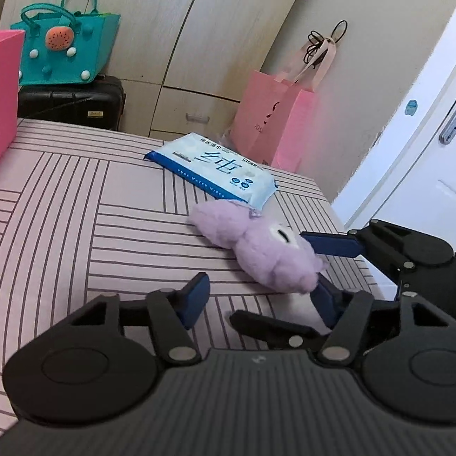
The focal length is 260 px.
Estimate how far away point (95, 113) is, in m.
0.603
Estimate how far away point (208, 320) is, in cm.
15.5
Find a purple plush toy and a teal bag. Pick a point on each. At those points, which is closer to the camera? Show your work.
Purple plush toy: at (274, 255), depth ≈ 16.3 cm
Teal bag: at (67, 48), depth ≈ 44.3 cm
Comparison: 16.3 < 44.3
Closer: purple plush toy
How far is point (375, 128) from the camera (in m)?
0.481
